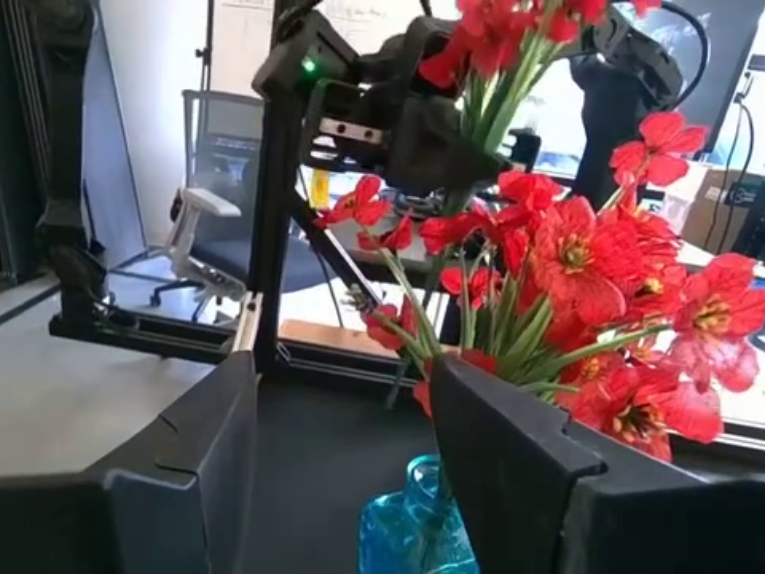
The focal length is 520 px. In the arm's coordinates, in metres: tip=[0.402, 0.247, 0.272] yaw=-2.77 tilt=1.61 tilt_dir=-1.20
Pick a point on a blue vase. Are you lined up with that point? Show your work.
Blue vase: at (411, 534)
Going straight down, the gripper lands: below the image
Offset right in the image ≈ 0.066 m
Offset up in the image ≈ 0.142 m
Image right, in the arm's axes = (cos(yaw), sin(yaw)) = (cos(-2.77), sin(-2.77)) = (-0.932, -0.363)
Image up, in the arm's axes = (-sin(yaw), cos(yaw)) = (0.363, -0.932)
Move = offset right * image right + offset up * image up = 0.066 * (-0.932, -0.363) + 0.142 * (0.363, -0.932) = (-0.010, -0.156) m
New position = tip + move = (0.402, 0.247) + (-0.010, -0.156) = (0.392, 0.091) m
Distance to move = sqrt((-0.010)^2 + (-0.156)^2) = 0.156 m
Lined up (within 0.02 m)? 0.156 >= 0.02, so no
